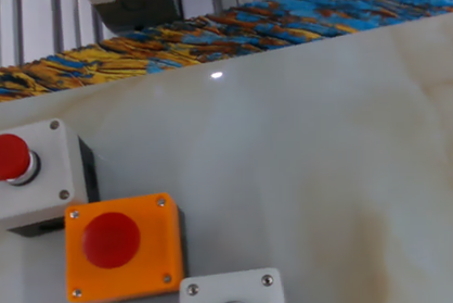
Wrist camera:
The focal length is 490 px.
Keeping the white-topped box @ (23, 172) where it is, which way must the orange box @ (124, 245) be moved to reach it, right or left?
left
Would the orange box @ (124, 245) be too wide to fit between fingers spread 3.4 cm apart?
yep
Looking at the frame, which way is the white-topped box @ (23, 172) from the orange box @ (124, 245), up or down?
up
